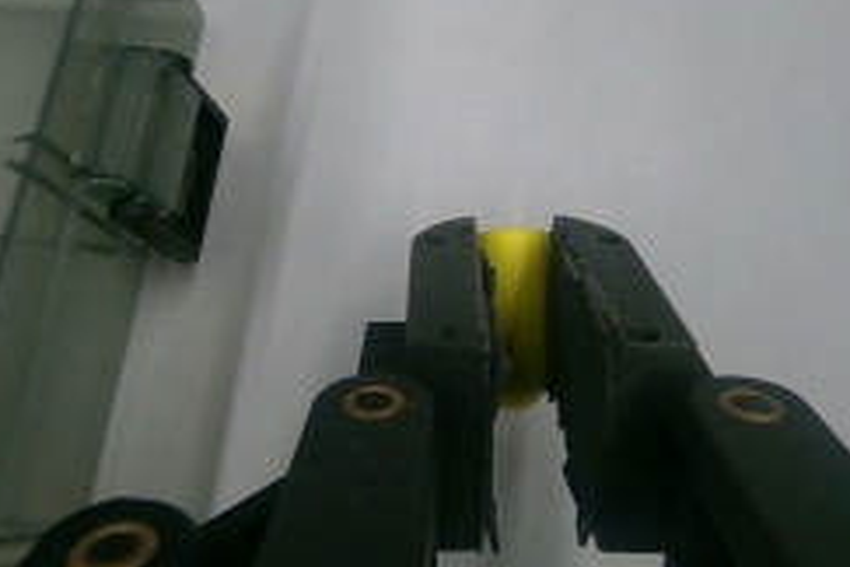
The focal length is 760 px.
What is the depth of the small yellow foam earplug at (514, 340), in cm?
9.4
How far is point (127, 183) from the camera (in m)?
0.102
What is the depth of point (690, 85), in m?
0.141
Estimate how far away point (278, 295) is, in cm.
12.9
